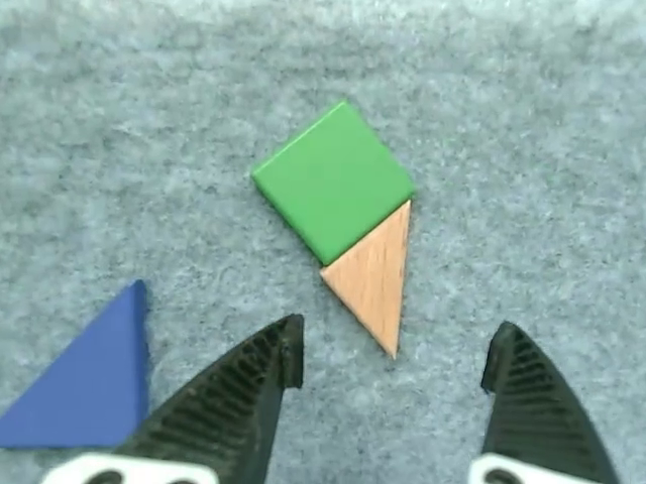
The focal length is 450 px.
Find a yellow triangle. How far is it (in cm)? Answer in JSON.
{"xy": [366, 276], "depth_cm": 13.3}
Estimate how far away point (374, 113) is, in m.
0.139
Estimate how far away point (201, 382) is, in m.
0.095
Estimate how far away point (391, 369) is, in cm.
14.4
